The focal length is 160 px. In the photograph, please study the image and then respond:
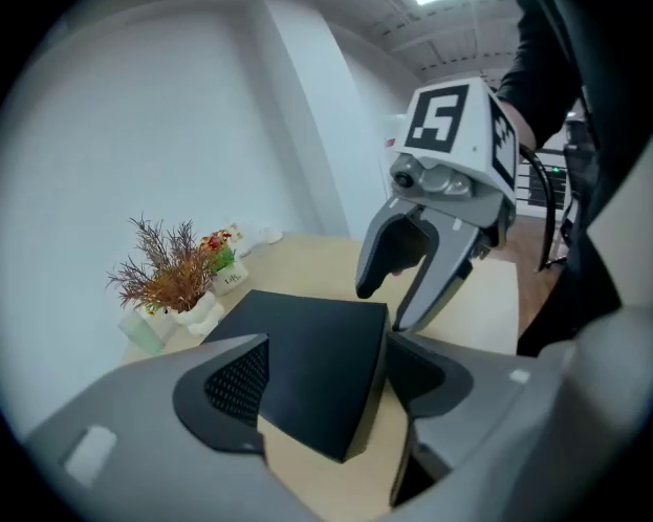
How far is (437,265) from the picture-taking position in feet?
0.365

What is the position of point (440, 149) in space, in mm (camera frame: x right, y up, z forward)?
(93, 91, 95)

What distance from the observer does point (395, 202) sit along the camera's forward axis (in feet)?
0.494

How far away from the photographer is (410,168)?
11.6 cm

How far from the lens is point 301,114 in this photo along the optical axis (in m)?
0.765

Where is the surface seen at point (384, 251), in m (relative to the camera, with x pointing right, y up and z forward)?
(0.061, 0.010, 0.160)

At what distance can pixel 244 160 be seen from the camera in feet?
2.512

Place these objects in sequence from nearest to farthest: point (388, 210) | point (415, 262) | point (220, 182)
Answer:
point (388, 210)
point (415, 262)
point (220, 182)

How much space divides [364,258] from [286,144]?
1.165m

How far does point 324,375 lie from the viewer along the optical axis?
0.111 meters

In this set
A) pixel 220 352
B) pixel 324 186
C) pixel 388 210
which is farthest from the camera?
pixel 324 186

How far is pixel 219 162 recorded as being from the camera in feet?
2.199

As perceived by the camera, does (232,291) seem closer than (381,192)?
Yes

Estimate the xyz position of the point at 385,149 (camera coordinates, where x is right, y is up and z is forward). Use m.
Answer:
(0.477, 0.912, 1.084)

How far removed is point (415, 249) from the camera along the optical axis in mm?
171

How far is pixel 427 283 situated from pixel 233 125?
1153 millimetres

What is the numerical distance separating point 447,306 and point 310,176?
43.77 inches

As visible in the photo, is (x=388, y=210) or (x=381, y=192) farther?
(x=381, y=192)

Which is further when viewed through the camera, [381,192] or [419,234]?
[381,192]

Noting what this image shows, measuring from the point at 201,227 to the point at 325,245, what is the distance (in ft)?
2.116

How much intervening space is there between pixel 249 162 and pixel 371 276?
99.6cm

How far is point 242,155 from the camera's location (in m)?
0.751

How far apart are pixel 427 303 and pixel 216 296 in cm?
60.6
